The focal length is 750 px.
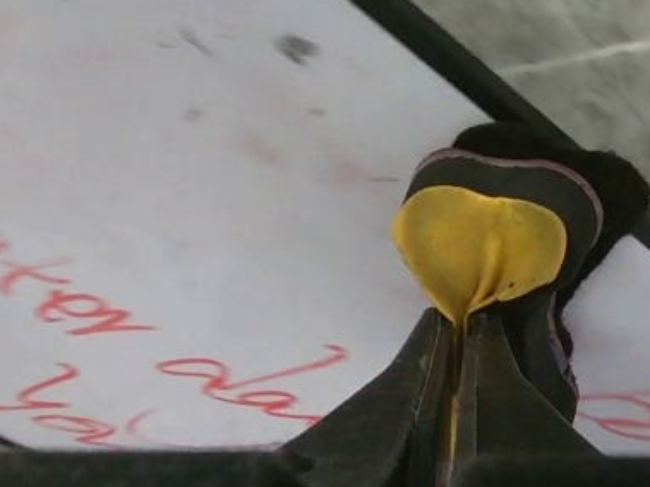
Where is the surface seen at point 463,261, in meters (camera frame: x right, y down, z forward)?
(0.024, 0.003, 0.126)

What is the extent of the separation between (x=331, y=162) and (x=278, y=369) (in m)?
0.074

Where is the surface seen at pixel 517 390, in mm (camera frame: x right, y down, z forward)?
(25, 19, 96)

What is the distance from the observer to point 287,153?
16.0 cm

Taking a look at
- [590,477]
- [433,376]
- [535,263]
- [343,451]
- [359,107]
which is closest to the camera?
[590,477]

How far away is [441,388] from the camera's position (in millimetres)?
100

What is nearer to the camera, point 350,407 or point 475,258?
point 350,407

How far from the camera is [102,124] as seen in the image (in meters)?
0.168

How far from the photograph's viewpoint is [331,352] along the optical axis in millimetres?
199

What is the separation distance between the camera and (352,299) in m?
0.183

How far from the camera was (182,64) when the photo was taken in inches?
5.97

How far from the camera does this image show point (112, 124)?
167 mm

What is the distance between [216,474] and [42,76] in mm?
144

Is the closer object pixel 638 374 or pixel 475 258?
pixel 475 258

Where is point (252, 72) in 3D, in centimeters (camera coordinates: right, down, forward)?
(-1.3, -3.3, 14.8)

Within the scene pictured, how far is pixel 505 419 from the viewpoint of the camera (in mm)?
86

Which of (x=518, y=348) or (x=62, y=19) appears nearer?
(x=518, y=348)

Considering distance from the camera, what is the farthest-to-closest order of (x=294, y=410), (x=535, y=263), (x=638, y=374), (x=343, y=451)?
(x=294, y=410) > (x=638, y=374) > (x=535, y=263) > (x=343, y=451)

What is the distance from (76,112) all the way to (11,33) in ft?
0.061

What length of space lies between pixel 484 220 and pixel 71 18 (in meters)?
0.087

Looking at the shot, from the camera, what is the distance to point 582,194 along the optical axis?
12.7 centimetres

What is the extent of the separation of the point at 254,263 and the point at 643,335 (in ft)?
0.306

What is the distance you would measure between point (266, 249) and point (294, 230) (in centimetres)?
1.0
